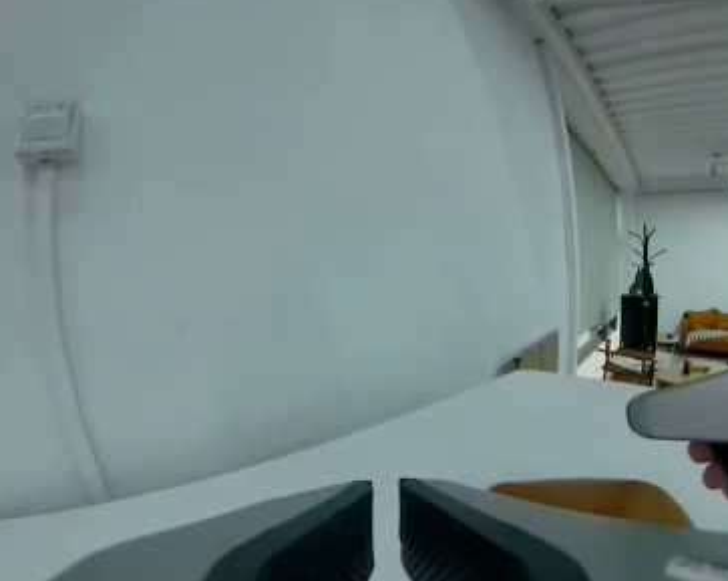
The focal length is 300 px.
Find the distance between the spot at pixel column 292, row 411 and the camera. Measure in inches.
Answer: 19.4 in or so.
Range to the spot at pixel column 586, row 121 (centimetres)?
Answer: The camera is 217.1 cm from the spot at pixel column 586, row 121.
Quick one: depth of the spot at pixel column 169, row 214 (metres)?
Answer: About 0.400 m from the camera.
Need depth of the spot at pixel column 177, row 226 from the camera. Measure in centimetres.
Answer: I'd say 40.7 cm.
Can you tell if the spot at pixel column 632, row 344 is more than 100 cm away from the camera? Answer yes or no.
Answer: Yes
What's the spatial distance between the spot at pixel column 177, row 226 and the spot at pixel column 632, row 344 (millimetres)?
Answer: Roughly 3290 mm in a straight line.
